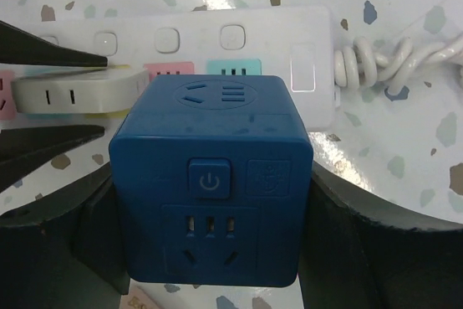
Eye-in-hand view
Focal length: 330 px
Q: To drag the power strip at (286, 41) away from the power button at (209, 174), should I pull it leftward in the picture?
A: no
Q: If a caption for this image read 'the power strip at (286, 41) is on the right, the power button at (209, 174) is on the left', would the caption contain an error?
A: no
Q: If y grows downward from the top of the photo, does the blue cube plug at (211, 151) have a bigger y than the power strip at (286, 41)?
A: yes
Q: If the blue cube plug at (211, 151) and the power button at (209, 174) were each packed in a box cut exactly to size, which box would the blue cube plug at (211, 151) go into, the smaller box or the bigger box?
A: the bigger box
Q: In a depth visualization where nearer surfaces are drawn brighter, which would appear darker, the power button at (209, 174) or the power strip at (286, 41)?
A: the power strip
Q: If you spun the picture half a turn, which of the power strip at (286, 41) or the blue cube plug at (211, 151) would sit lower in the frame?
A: the power strip
